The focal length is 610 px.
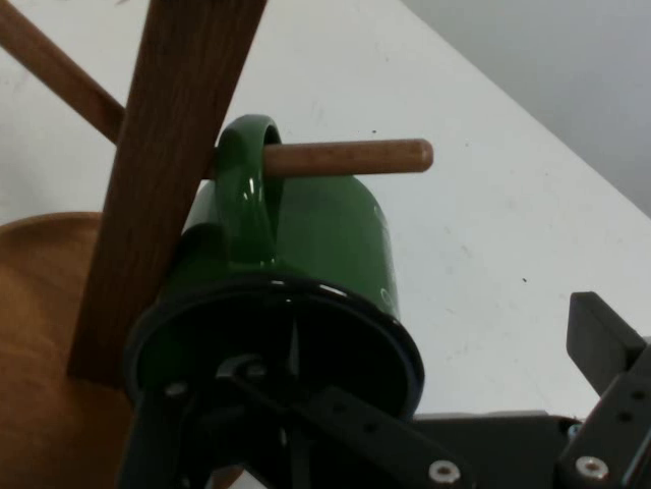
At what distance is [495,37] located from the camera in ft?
2.782

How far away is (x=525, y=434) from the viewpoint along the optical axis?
10.9 centimetres

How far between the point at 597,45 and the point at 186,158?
81.1 centimetres

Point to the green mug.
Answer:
(306, 255)

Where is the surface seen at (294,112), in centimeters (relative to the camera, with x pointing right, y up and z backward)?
(-2.3, 9.3, -43.8)

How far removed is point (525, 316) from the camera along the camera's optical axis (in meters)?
0.403

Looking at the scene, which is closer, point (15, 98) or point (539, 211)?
point (15, 98)

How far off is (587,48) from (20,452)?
0.834 meters

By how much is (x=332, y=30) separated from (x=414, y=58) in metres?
0.084

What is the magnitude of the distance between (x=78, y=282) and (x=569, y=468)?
0.233m

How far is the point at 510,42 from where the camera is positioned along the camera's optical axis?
85.0 cm

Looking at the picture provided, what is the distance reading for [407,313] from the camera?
0.361 meters

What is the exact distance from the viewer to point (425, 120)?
50.8 centimetres

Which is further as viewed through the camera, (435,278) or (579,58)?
(579,58)

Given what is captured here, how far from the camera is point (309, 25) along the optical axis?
1.726 feet

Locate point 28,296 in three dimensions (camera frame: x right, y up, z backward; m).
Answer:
(-0.124, -0.022, -0.260)

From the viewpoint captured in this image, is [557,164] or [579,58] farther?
[579,58]

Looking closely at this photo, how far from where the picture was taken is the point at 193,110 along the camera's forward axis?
155 millimetres
